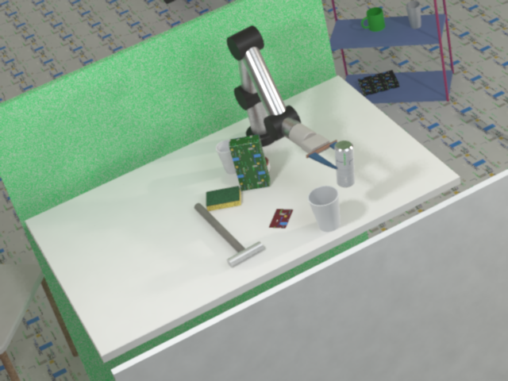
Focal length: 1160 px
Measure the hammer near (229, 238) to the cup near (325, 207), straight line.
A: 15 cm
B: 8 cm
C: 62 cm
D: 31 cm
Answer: D
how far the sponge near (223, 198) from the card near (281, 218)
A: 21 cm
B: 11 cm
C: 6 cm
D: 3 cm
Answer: A
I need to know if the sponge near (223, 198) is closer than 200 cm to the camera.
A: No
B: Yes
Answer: A
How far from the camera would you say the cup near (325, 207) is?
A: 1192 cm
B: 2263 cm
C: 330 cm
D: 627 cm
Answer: C
